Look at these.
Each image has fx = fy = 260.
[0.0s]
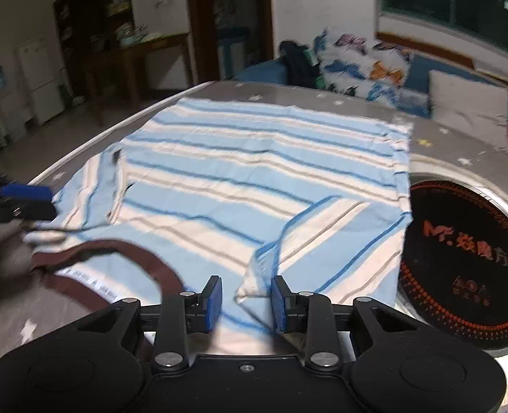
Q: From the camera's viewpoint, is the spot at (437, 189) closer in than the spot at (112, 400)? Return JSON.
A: {"answer": false}
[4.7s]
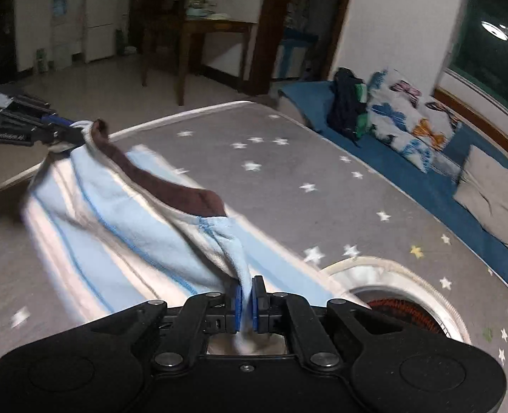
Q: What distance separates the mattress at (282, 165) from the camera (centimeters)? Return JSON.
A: {"answer_cm": 46.6}
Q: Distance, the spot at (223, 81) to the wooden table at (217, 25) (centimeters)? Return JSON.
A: {"answer_cm": 84.4}
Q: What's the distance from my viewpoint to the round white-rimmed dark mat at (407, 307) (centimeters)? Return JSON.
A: {"answer_cm": 28.9}
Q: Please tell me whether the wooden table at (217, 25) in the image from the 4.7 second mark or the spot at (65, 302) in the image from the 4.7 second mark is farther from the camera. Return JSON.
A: {"answer": "wooden table at (217, 25) in the image from the 4.7 second mark"}
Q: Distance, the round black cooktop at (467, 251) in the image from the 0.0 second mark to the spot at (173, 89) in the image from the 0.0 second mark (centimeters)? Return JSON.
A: {"answer_cm": 296.8}
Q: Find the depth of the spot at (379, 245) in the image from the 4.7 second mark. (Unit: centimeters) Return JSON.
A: {"answer_cm": 36.5}
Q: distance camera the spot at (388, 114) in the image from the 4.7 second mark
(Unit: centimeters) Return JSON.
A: {"answer_cm": 140.8}
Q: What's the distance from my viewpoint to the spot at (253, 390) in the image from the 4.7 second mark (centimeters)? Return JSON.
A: {"answer_cm": 4.6}
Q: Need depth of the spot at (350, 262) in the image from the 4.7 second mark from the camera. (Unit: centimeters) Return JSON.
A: {"answer_cm": 33.2}
